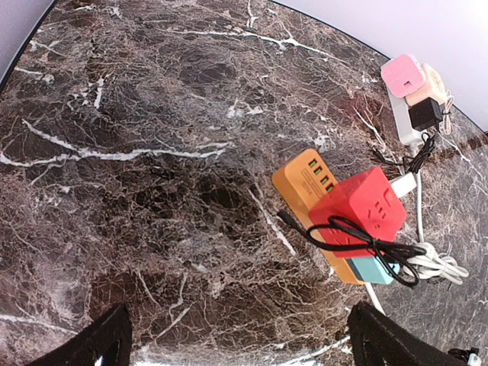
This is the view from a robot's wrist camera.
Laterally, the orange USB power strip at x=306, y=179 lies away from the gripper tips by 64mm to the right.
Counting only the direction the gripper points, the orange USB power strip at x=306, y=179 is ahead of the jaw tips by 169mm.
To center on the red cube socket at x=364, y=200, the arm must translate right.
The approach depth from the fingertips to the red cube socket at x=364, y=200 is about 113mm.
